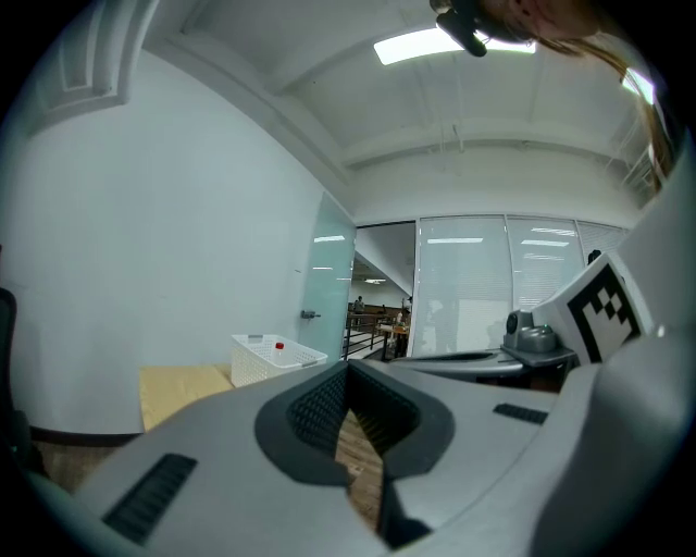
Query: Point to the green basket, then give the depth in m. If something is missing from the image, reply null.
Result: null
